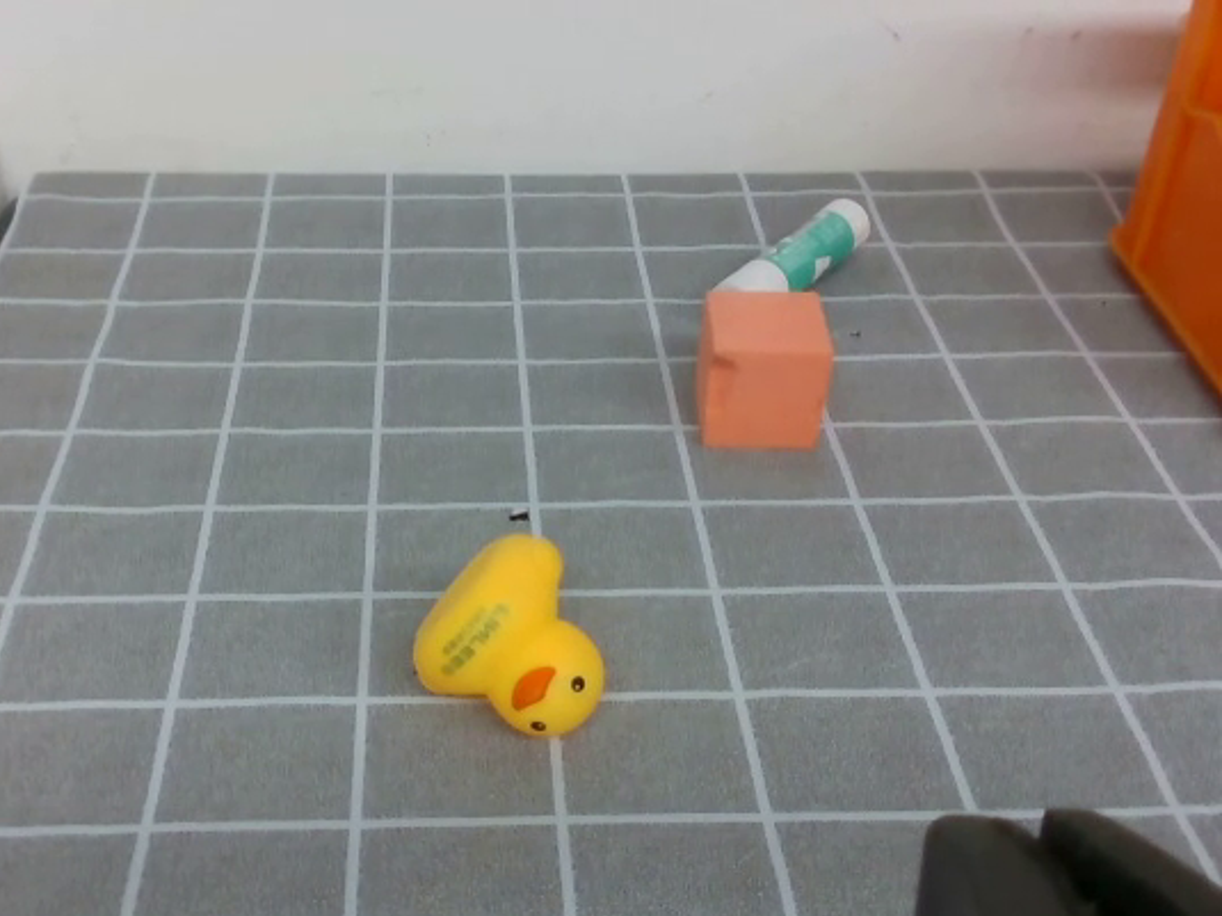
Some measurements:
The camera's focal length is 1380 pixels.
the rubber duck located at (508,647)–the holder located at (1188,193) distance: 31.8 centimetres
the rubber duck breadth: 4.3 centimetres
